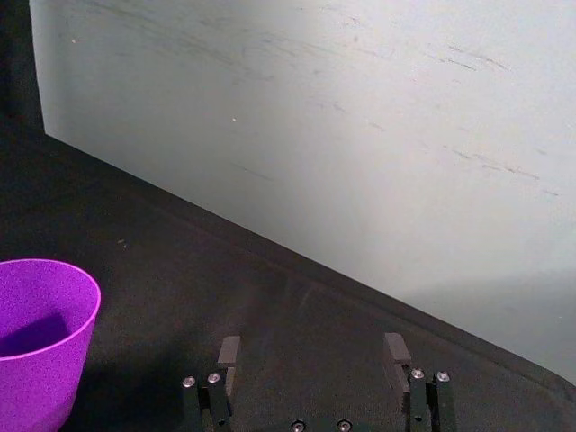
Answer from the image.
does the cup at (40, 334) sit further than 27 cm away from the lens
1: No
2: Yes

1

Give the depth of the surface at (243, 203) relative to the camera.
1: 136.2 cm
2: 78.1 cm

2

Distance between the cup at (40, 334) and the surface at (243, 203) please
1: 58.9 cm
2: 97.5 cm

1

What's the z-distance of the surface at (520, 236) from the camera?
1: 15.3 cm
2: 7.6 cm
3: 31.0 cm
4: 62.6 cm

4

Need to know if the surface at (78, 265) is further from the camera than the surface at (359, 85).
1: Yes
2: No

2

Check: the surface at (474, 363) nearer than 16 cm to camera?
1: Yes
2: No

2

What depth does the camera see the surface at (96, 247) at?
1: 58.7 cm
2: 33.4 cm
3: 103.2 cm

2

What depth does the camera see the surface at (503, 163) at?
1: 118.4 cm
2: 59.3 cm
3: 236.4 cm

2

